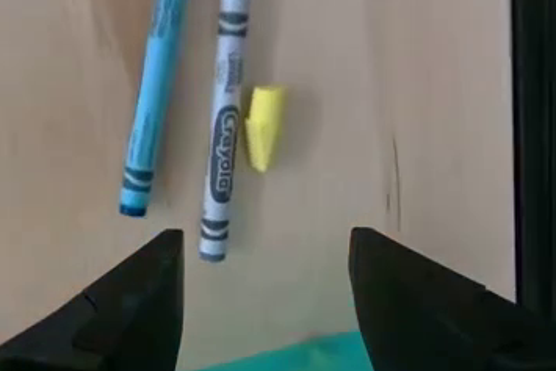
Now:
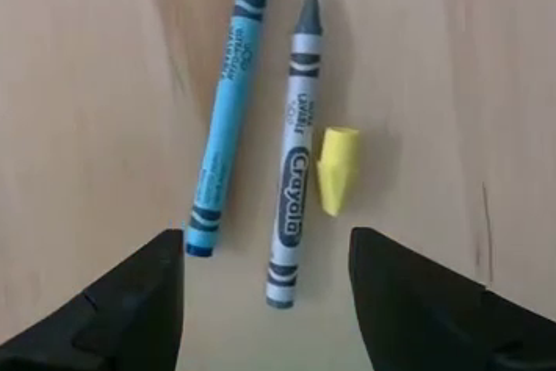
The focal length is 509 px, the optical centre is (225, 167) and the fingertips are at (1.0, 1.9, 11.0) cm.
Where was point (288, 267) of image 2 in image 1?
[220, 222]
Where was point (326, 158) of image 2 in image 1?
[255, 116]
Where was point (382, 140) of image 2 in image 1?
[304, 96]
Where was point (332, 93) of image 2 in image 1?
[259, 52]
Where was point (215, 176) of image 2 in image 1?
[147, 136]
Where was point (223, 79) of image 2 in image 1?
[152, 37]
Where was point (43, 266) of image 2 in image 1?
out of view
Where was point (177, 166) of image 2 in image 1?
[104, 128]
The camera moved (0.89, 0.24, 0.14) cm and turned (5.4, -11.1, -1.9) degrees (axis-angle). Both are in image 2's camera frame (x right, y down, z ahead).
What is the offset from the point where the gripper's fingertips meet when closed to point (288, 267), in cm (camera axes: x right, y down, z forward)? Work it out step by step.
Same point in image 1: (220, 222)
Lens distortion: small
Without the rotation = (220, 222) rotated by (-5.4, 11.1, 1.9) degrees = (318, 274)
Parallax in x = 318 − 288 = 30 px
Pixels from centre = 318 − 225 = 93 px
Depth = (focal length × move right − pixels from centre × move ahead) / parallax = (509 × 0.89 − 93 × 0.14) / 30 = (453.01 − 13.02) / 30 = 439.99 / 30 = 14.7 cm
Right of the camera = (x − centre x) × depth / focal length = (288 − 225) × 14.7 / 509 = 1.8 cm
Down from the camera = (y − centre y) × depth / focal length = (267 − 167) × 14.7 / 509 = 2.9 cm
Offset = (right, down, depth) − fingertips = (1.8, 2.9, 14.7) − (1.0, 1.9, 11.0) = (0.8, 1.0, 3.7) cm
Is that point where the fingertips would close? no
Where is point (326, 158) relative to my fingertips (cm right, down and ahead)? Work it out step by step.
Same point in image 1: (255, 116)
Lens distortion: small
Without the rotation = (255, 116) rotated by (-5.4, 11.1, 1.9) degrees = (357, 166)
Parallax in x = 357 − 326 = 31 px
Pixels from centre = 357 − 225 = 132 px
Depth = (focal length × move right − pixels from centre × move ahead) / parallax = (509 × 0.89 − 132 × 0.14) / 31 = (453.01 − 18.48) / 31 = 434.53 / 31 = 14.0 cm
Right of the camera = (x − centre x) × depth / focal length = (326 − 225) × 14.0 / 509 = 2.8 cm
Down from the camera = (y − centre y) × depth / focal length = (158 − 167) × 14.0 / 509 = -0.2 cm
Offset = (right, down, depth) − fingertips = (2.8, -0.2, 14.0) − (1.0, 1.9, 11.0) = (1.8, -2.1, 3.0) cm
Is that point where the fingertips would close? no
